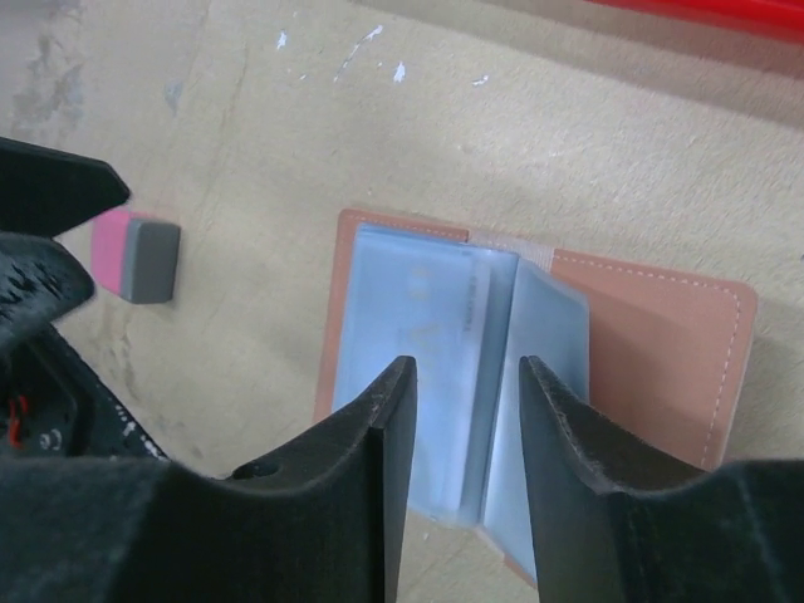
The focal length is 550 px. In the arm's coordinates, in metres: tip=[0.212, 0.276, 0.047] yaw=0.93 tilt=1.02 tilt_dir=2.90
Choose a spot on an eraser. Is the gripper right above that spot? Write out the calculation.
Eraser: pixel (135, 239)
Going straight down, the gripper lands at: (531, 356)
Gap right in the picture: about -0.205 m
Gap up in the picture: about 0.051 m
Picture right, in the arm's axes = (cos(yaw), sin(yaw)) = (cos(0.93), sin(0.93)) = (0.598, 0.802)
Picture up, in the arm's axes = (-sin(yaw), cos(yaw)) = (-0.802, 0.598)
Move = gap right * picture right + gap up * picture up = -0.205 * (0.598, 0.802) + 0.051 * (-0.802, 0.598) = (-0.163, -0.134) m
Goal = tip + move = (0.212, 0.276) + (-0.163, -0.134) = (0.049, 0.142) m
Length of the move = sqrt((-0.163)^2 + (-0.134)^2) = 0.211 m
Lined up (within 0.02 m)? 0.211 >= 0.02, so no
